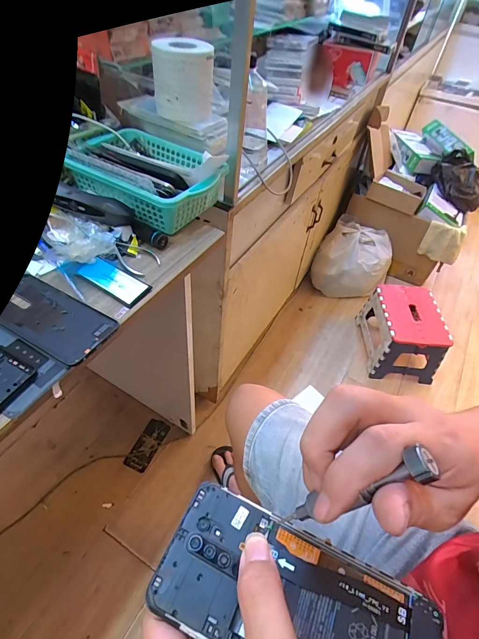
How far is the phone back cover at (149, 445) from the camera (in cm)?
108.5
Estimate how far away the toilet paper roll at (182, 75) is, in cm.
59.3
